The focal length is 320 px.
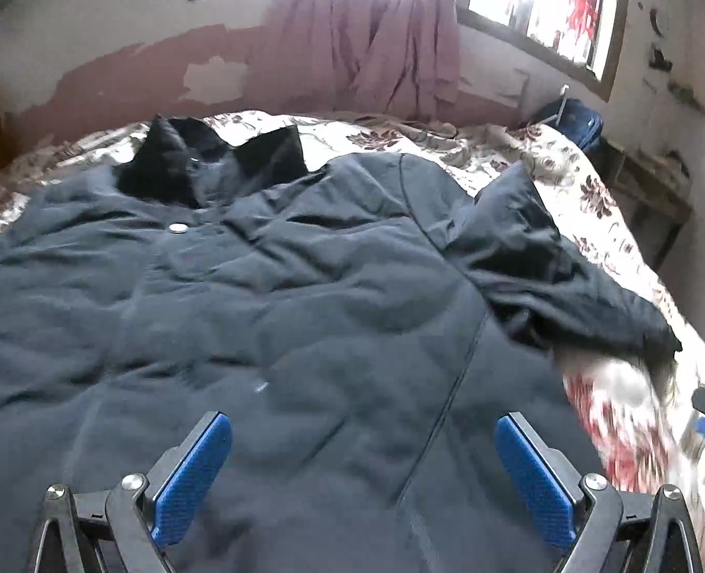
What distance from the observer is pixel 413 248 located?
11.51 inches

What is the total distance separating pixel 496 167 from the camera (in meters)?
0.84

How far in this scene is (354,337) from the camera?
23.0 centimetres

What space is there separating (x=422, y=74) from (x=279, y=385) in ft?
3.52

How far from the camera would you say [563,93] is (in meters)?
0.96

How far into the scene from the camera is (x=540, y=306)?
0.23 m

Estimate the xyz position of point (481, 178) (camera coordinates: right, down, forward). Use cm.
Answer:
(32.0, -28.1, 73.1)

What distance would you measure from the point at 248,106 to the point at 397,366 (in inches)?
39.72

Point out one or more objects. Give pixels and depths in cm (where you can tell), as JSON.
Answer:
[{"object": "large dark navy padded coat", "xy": [246, 313], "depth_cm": 24.4}, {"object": "small table", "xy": [650, 194]}, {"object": "blue bag", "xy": [575, 122], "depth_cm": 87.2}]

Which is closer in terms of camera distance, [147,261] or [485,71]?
[147,261]

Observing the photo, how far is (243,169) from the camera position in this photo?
0.36 m

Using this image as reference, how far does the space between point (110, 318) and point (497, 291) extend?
1.048 ft

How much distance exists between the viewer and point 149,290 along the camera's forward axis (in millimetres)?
239

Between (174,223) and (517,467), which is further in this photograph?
(174,223)

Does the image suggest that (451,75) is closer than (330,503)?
No

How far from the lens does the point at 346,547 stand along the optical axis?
10.8 centimetres

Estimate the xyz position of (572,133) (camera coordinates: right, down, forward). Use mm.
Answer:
(796, -601, 879)

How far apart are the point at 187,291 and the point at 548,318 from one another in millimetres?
304
